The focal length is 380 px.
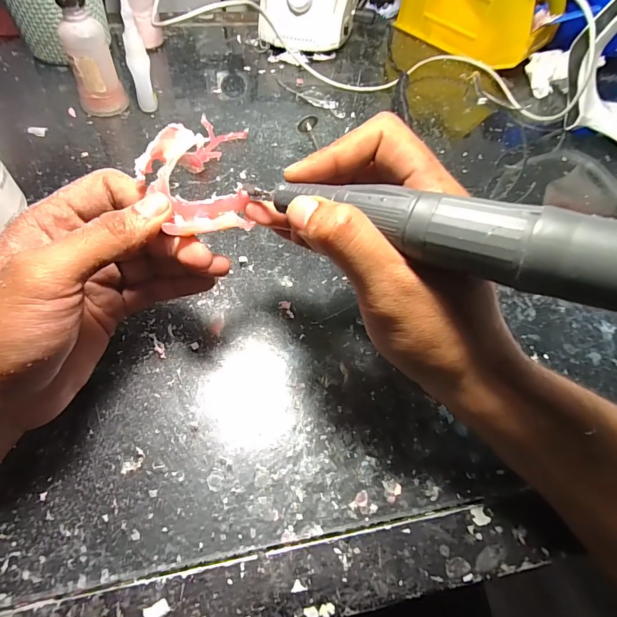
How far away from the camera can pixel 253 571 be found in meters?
0.193

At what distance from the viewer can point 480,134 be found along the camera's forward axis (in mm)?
398

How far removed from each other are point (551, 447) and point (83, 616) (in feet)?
0.736

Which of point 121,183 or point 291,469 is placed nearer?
point 121,183

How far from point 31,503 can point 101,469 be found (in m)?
0.035

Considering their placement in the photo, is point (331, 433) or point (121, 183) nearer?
point (121, 183)

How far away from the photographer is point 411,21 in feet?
1.588

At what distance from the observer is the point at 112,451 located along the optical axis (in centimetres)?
20.8

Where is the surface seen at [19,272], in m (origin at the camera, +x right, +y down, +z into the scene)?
(-0.113, -0.014, 0.141)

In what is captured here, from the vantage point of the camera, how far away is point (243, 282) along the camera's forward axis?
0.274 m

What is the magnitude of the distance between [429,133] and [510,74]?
16.5 cm

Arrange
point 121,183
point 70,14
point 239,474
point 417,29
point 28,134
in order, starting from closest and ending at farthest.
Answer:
1. point 121,183
2. point 239,474
3. point 70,14
4. point 28,134
5. point 417,29

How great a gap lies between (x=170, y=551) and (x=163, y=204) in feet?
0.566

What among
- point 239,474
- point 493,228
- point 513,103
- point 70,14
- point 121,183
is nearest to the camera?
point 493,228

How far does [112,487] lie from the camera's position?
200mm

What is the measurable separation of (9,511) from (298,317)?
0.624 feet

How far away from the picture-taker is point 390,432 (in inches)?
9.16

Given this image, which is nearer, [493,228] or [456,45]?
[493,228]

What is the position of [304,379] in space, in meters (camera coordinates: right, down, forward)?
(-0.003, 0.045, 0.244)

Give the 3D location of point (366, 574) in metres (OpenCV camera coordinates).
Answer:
(0.028, 0.134, 0.198)

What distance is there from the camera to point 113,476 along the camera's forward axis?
202 millimetres

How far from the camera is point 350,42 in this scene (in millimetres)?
466

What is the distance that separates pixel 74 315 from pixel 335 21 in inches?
17.25
